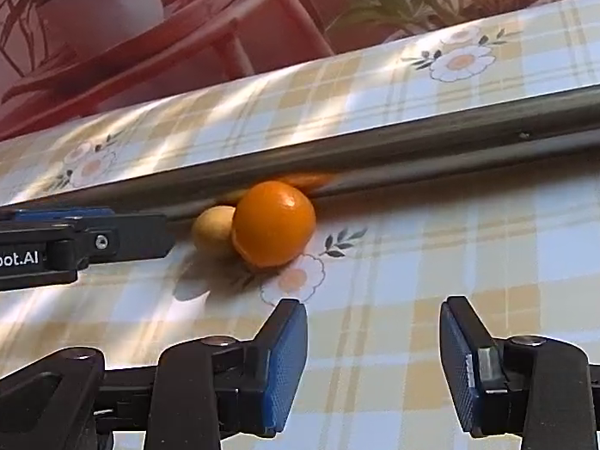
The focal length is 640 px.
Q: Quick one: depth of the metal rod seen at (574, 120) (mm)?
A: Around 252 mm.
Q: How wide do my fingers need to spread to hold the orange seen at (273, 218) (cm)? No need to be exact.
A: Around 3 cm.
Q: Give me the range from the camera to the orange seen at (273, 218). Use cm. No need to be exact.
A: Around 27 cm.
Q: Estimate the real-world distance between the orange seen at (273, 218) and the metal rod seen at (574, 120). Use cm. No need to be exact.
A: Around 13 cm.
